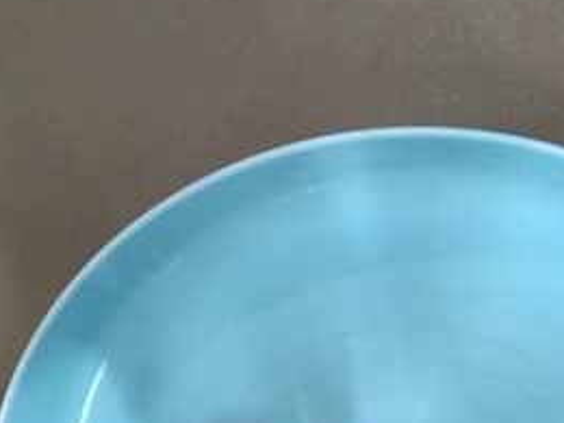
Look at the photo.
[request] Camera-to-pixel (x=157, y=348) range? No need to be exact.
[reply] 19 cm
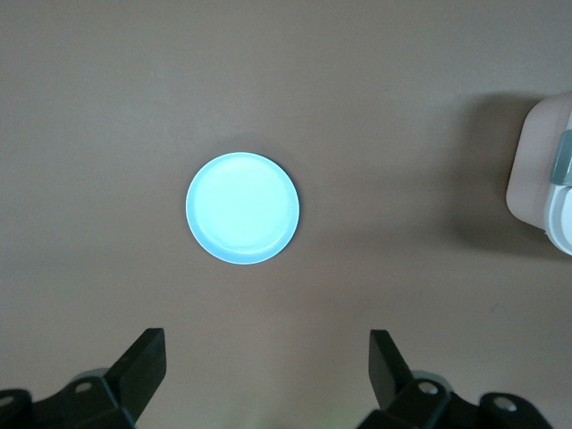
[request] Camera-to-empty blue plate at (x=241, y=206) range? No need to be exact.
[reply] 58 cm
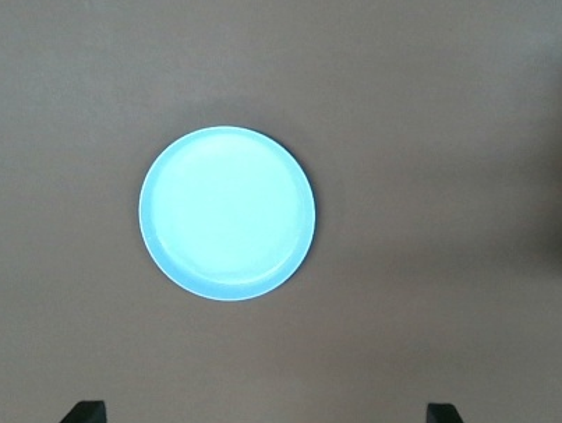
[request] Camera-to-pixel (x=134, y=345) range? No need to be exact.
[reply] 63 cm
